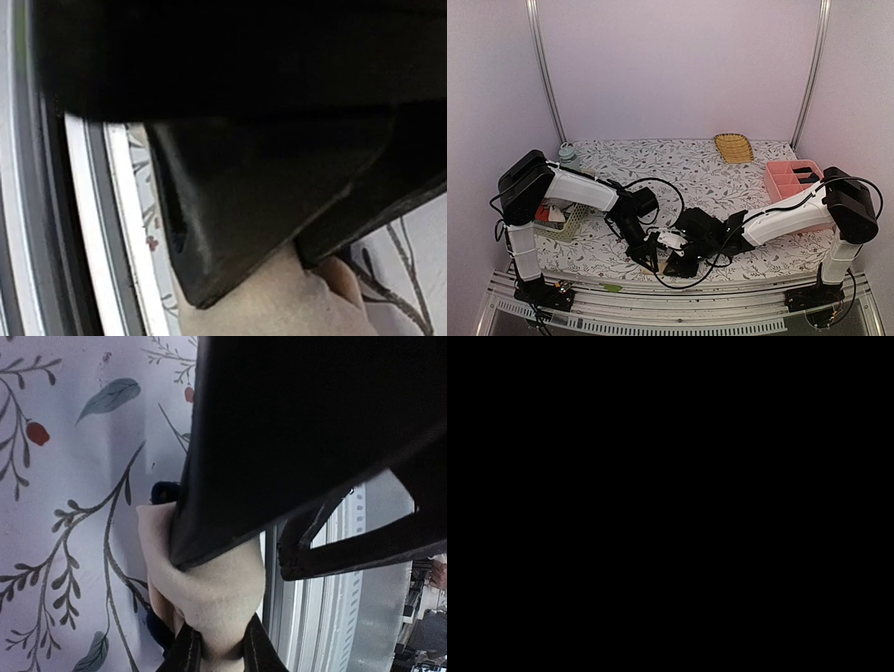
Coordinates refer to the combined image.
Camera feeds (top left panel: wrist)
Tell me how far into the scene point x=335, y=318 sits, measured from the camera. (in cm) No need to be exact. Estimated at 9 centimeters.
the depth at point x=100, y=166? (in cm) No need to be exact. 17 centimeters, roughly.
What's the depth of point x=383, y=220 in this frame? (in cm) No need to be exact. Its depth is about 8 centimeters.
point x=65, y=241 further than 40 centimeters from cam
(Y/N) N
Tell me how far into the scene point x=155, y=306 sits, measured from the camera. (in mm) Around 155 millimeters.
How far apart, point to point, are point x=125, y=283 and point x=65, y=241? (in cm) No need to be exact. My estimate is 3 centimeters.
